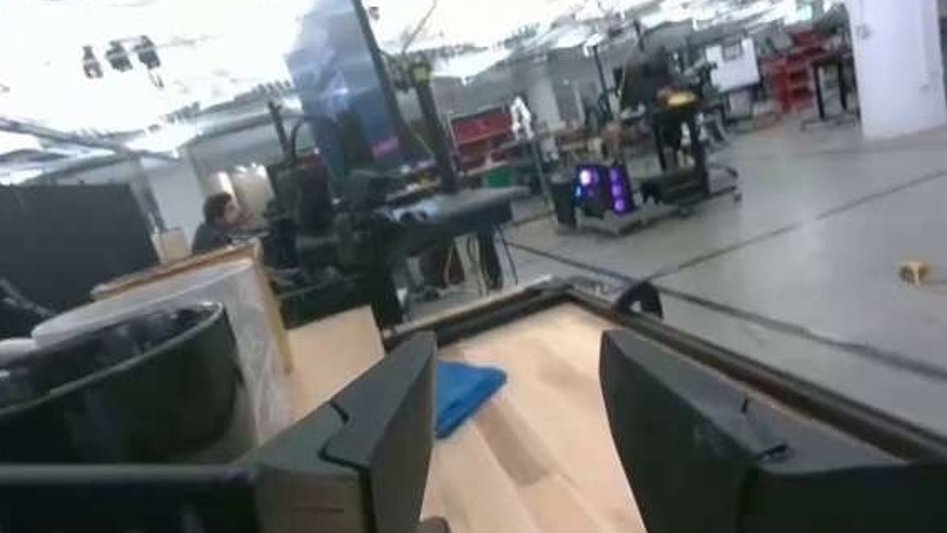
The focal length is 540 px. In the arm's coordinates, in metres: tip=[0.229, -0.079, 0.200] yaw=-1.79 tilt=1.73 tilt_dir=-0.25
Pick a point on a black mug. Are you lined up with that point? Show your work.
Black mug: at (97, 390)
Spot straight below the gripper: below the picture
Offset right in the picture ≈ -0.109 m
Offset up in the picture ≈ 0.027 m
Picture right, in the arm's axes = (cos(yaw), sin(yaw)) = (cos(-1.79), sin(-1.79)) = (-0.217, -0.976)
Picture up, in the arm's axes = (-sin(yaw), cos(yaw)) = (0.976, -0.217)
Move = offset right · picture right + offset up · picture up = -0.109 · (-0.217, -0.976) + 0.027 · (0.976, -0.217) = (0.050, 0.101) m
Goal = tip + move = (0.229, -0.079) + (0.050, 0.101) = (0.279, 0.022) m
Length of the move = √(0.050² + 0.101²) = 0.113 m
Lined up (within 0.02 m)? 0.113 ≥ 0.02, so no
